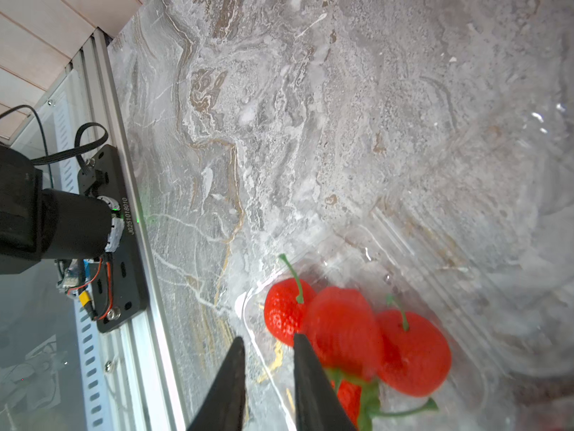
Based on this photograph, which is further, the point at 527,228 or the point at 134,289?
the point at 134,289

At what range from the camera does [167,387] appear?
0.675ft

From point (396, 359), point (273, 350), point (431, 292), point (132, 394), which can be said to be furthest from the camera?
point (132, 394)

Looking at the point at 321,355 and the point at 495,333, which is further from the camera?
the point at 495,333

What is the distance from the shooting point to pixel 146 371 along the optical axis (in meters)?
0.217

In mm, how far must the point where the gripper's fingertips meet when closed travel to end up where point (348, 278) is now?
85

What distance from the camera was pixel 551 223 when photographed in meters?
0.134

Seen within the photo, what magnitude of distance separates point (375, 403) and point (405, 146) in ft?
0.477

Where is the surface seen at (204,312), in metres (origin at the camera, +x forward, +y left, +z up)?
(0.203, 0.071, -0.077)

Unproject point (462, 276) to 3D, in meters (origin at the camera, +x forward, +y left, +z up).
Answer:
(0.144, -0.100, -0.032)

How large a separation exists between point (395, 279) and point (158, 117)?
11.01 inches

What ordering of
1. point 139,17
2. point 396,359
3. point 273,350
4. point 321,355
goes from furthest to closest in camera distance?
point 139,17, point 273,350, point 396,359, point 321,355

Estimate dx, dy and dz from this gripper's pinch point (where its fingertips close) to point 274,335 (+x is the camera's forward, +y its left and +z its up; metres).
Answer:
(0.056, 0.003, -0.021)

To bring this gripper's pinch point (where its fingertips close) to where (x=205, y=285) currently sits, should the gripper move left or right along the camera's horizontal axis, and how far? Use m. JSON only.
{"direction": "left", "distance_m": 0.067}

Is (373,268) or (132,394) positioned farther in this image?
(132,394)

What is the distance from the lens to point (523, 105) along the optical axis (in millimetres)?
146

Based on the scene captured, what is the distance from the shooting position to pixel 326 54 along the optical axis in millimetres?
198

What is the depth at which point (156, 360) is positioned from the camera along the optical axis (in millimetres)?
215

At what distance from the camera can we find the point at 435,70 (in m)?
0.166

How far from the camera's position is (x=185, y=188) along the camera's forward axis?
9.19 inches

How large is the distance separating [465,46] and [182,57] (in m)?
0.264

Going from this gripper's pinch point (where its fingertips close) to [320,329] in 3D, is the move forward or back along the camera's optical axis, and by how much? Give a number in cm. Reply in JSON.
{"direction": "forward", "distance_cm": 2.2}

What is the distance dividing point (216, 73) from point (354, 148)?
0.164 metres

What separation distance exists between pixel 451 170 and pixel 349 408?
143mm

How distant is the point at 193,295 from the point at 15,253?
13.1cm

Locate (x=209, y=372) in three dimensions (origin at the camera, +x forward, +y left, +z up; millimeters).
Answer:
(193, 63, -118)

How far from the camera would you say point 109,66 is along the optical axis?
32.7cm
